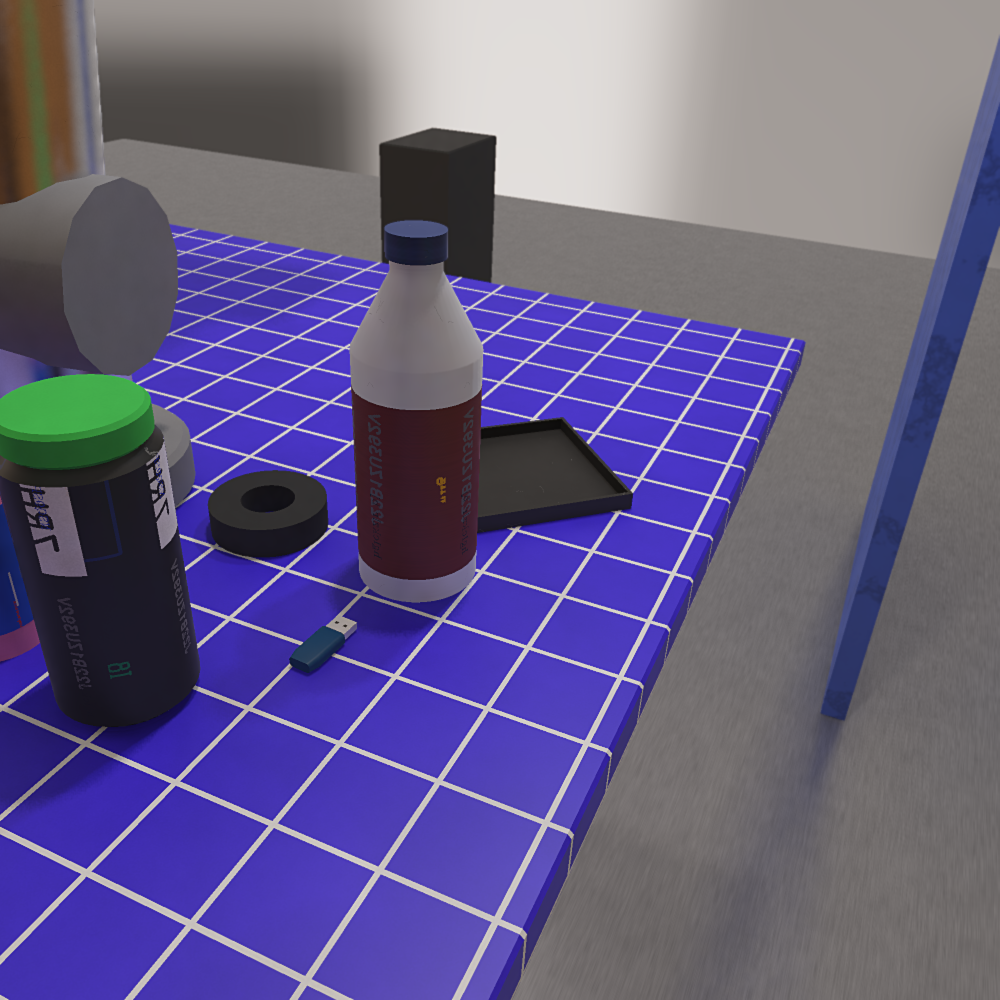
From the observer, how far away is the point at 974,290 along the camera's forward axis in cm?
133.4

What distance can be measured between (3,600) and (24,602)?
1.1 cm

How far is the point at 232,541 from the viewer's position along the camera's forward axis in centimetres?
54.1

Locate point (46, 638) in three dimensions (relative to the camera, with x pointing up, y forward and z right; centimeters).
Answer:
(-5.9, 39.8, -19.2)

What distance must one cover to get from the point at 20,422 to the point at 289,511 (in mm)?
209

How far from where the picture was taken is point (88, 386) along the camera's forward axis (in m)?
0.383

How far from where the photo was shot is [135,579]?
1.266 feet

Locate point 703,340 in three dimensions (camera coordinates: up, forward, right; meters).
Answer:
(0.148, 0.872, 0.189)

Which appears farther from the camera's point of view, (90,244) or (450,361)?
(90,244)

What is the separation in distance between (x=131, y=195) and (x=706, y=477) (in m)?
0.398

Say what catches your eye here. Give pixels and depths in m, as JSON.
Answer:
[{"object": "bottle", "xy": [416, 424], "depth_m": 0.457}]

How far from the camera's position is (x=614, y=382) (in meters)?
0.780

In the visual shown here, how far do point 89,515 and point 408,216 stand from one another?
2.153 meters

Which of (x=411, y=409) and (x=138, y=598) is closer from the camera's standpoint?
(x=138, y=598)

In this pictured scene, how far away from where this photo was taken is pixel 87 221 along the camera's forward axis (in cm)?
47.5

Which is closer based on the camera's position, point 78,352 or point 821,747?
point 78,352

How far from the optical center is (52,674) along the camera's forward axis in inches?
16.20

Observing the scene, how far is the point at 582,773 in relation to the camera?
0.412 metres
